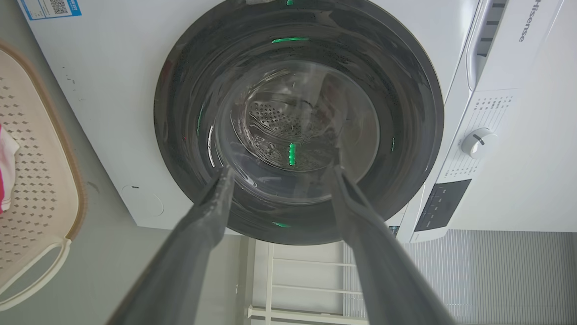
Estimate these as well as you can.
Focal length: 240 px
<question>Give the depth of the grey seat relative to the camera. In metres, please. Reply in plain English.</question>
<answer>This image doesn't seem to have a grey seat in it.</answer>
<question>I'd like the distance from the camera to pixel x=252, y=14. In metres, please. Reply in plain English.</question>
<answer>From where the picture was taken, pixel x=252, y=14 is about 0.317 m away.</answer>
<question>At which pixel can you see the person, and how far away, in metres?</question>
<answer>I don't see any person in this image.</answer>
